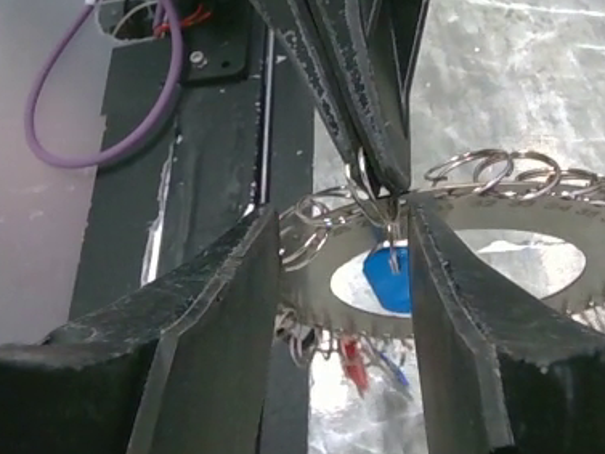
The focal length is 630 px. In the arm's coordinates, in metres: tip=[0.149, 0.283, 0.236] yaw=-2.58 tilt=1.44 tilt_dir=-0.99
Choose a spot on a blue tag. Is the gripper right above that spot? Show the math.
Blue tag: at (389, 284)
Where the gripper would land: (363, 262)
Offset right in the picture ≈ 0.005 m
Offset up in the picture ≈ -0.003 m
Picture right, in the arm's axes = (cos(yaw), sin(yaw)) = (cos(-2.58), sin(-2.58)) = (-0.846, -0.533)
Picture up, in the arm's axes = (-sin(yaw), cos(yaw)) = (0.533, -0.846)
Move = offset right × picture right + offset up × picture up = 0.005 × (-0.846, -0.533) + (-0.003) × (0.533, -0.846) = (-0.006, 0.000) m
Target = tip + move = (0.149, 0.283) + (-0.006, 0.000) = (0.143, 0.283) m
Distance to move = √((-0.006)² + 0.000²) = 0.006 m
Lined up (within 0.02 m)? 0.006 < 0.02, so yes
